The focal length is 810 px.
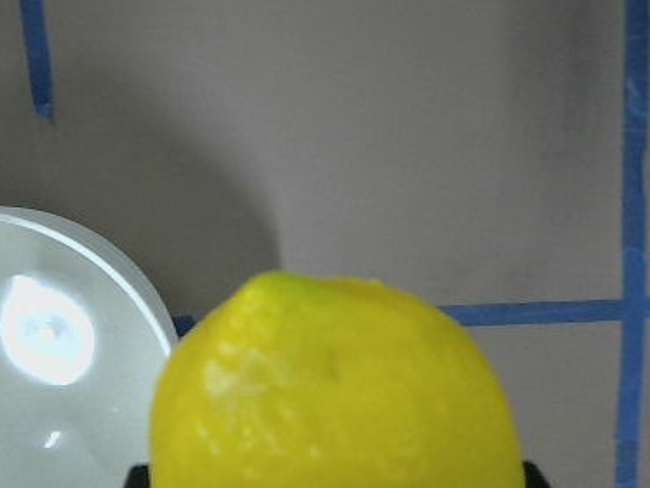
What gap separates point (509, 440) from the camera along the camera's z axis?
0.125 m

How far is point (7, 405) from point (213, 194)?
144 mm

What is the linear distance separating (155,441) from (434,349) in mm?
44

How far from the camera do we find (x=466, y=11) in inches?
12.74

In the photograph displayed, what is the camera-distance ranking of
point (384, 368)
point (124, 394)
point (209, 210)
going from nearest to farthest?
point (384, 368) < point (209, 210) < point (124, 394)

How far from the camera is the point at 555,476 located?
1.256 feet

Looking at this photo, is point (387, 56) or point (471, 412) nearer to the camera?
point (471, 412)

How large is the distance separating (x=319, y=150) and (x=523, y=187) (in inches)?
3.40

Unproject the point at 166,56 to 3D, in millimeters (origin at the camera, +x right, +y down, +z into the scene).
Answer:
(-66, -78, 330)

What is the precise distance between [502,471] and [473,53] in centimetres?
23.9

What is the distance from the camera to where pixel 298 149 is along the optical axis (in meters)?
0.341

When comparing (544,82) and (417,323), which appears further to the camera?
(544,82)

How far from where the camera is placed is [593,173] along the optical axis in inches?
13.47

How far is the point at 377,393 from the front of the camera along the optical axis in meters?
0.114

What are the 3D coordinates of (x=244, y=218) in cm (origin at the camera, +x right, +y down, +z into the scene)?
(-3.5, -1.1, 35.0)

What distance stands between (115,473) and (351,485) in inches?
11.43

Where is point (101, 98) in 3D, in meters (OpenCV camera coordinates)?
(-0.094, -0.062, 0.336)

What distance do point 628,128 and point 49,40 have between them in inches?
9.48

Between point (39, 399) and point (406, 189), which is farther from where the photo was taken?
point (39, 399)

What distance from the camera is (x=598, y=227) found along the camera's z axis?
0.349 meters

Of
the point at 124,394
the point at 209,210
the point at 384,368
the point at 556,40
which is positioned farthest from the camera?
the point at 124,394

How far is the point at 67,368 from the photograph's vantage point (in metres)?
0.371

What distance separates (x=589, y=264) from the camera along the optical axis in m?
0.354
